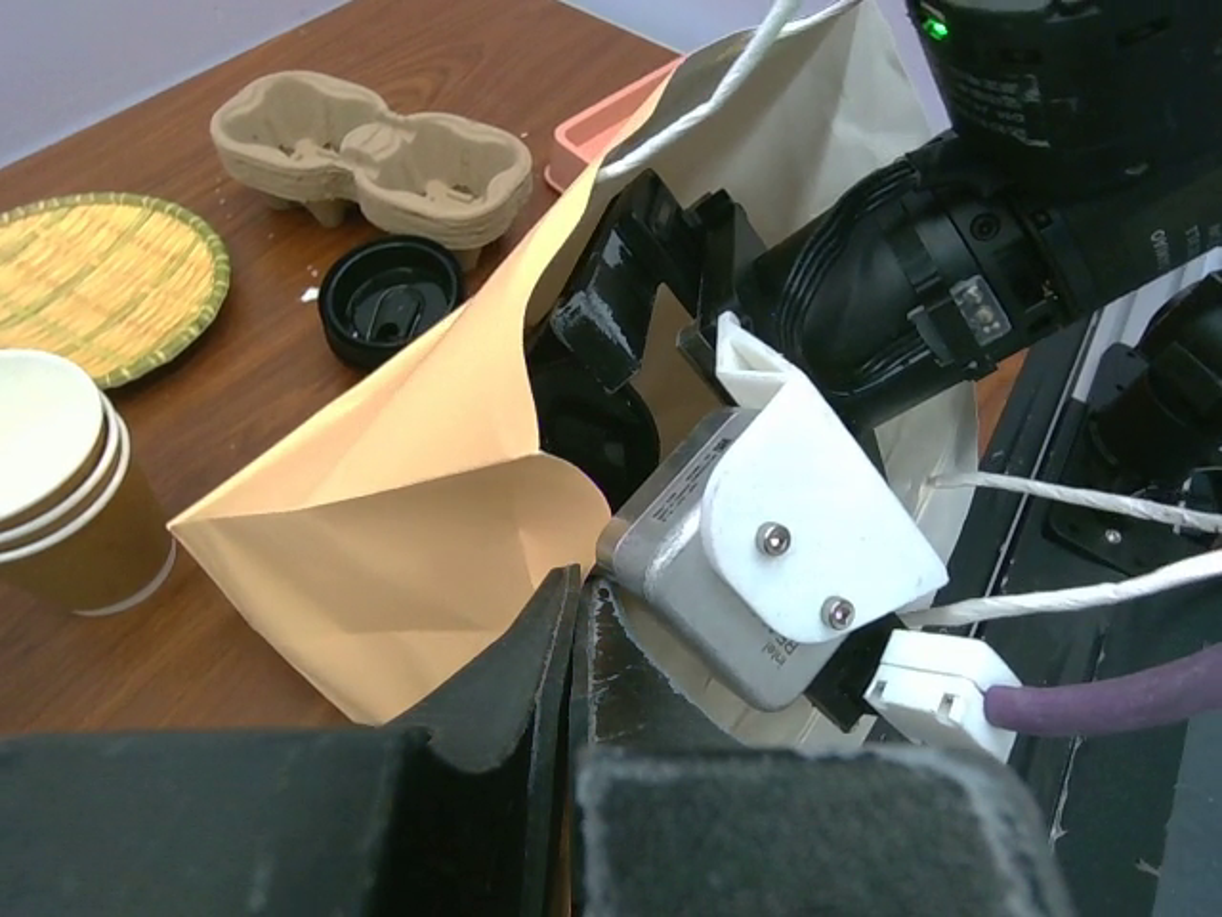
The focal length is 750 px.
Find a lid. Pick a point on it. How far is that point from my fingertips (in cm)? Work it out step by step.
Where the fingertips would meet: at (582, 588), depth ≈ 14.8 cm
Lid: at (396, 285), depth ≈ 47.4 cm
Ahead = object depth − fingertip depth = 47.4 − 14.8 = 32.6 cm
Right of the fingertips ≈ -13.7 cm
Down from the fingertips ≈ -13.9 cm
Straight-line distance = √(ahead² + right² + down²) = √(32.6² + (-13.7)² + (-13.9)²) = 38.0 cm
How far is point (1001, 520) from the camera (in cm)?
46.9
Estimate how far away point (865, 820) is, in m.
0.032
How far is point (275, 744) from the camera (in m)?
0.034
